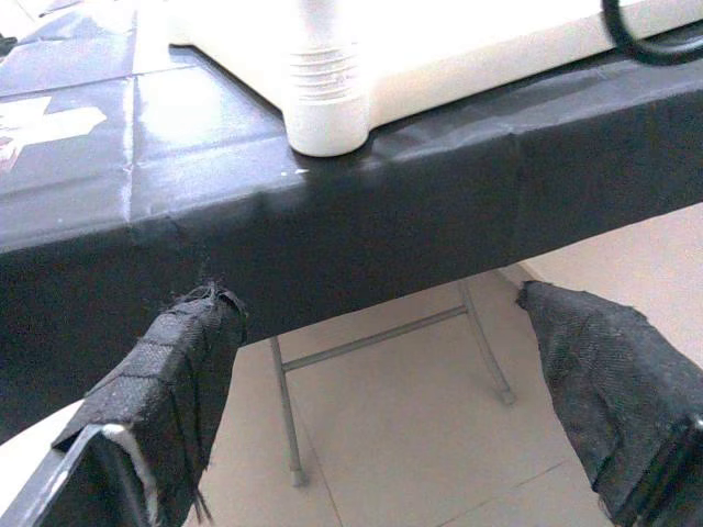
From where this photo was taken, how far away is the point at (235, 166)? Tell me briefly.
Answer:
That's 11.2 inches.
How far back from the lens is the point at (377, 471)? Tell me briefly.
Answer:
31.6 inches from the camera.
Could you estimate how far the point at (156, 170) is from the camera? Tell me briefly.
Answer:
11.3 inches, roughly.
From where this photo was taken, how far away is the point at (261, 198)? Tell me briefly.
Answer:
Close to 10.3 inches.
Please report the distance between the lens and the point at (42, 48). Tell me briefly.
Answer:
Somewhere near 20.0 inches.
